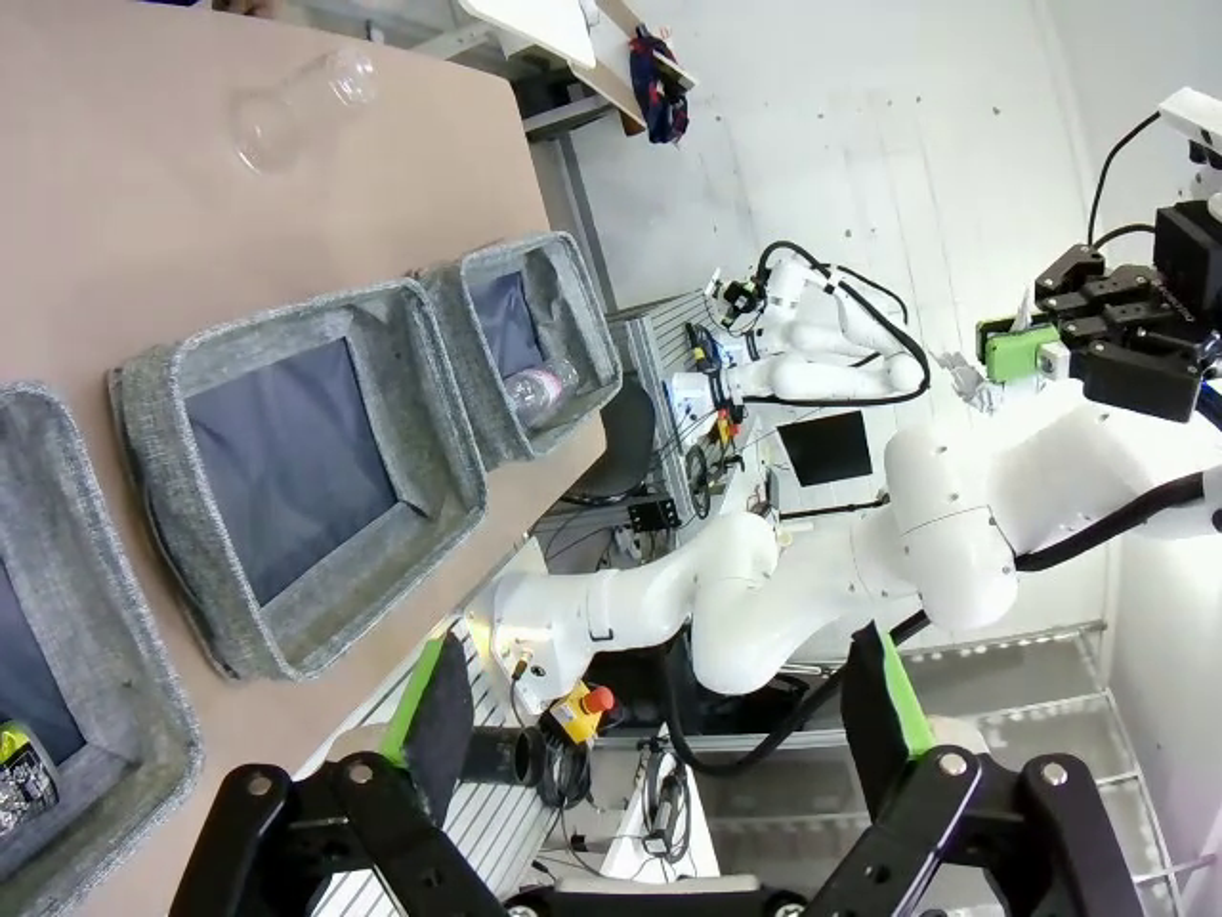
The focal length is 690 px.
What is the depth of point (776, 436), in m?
3.025
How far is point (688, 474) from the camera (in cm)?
210.0
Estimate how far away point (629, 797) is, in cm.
107.8
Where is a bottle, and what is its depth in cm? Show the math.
Pixel: (537, 390)
Edge pixels: (533, 367), (555, 411)
Size in pixels = √((555 - 533)² + (411 - 367)²) = 49 px
True size ≈ 5.8 cm
Depth = focal length × true size / size in pixels = 690 × 5.8 / 49 = 81.7 cm
